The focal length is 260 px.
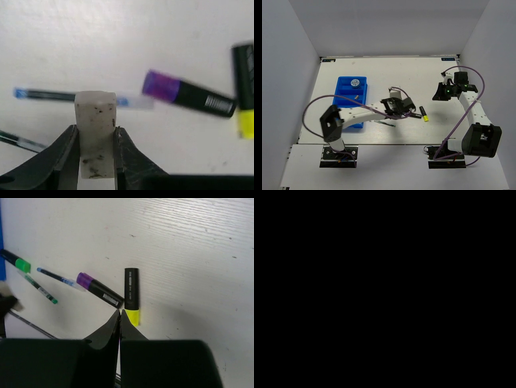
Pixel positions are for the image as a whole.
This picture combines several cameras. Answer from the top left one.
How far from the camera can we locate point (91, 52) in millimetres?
261

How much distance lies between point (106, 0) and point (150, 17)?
48mm

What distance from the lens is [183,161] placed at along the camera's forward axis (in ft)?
0.98

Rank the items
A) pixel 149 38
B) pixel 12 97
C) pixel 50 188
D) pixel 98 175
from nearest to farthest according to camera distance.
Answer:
1. pixel 50 188
2. pixel 98 175
3. pixel 12 97
4. pixel 149 38

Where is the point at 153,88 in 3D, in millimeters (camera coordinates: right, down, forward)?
(26, -6, 264)

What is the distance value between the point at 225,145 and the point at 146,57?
139 millimetres

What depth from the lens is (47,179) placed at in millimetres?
72

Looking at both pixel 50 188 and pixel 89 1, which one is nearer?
pixel 50 188

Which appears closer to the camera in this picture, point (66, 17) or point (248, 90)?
point (66, 17)

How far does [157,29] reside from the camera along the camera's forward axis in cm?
27.4

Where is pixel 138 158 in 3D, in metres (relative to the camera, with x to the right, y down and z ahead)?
(0.004, 0.023, 0.096)

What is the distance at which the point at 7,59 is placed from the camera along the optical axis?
0.799ft

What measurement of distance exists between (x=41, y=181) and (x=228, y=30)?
0.28m

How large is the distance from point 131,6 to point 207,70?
10.6cm

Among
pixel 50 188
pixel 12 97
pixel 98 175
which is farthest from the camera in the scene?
pixel 12 97

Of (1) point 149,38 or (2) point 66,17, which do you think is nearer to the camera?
(2) point 66,17

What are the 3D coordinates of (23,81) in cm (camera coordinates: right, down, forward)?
(-10.2, -1.3, 24.9)

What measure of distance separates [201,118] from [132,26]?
12.6cm

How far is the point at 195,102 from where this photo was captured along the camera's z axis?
0.910 ft

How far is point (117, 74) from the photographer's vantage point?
26.9 cm

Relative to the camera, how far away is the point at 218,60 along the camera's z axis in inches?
11.53

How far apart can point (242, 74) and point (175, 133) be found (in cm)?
9.6

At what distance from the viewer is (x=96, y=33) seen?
10.24 inches
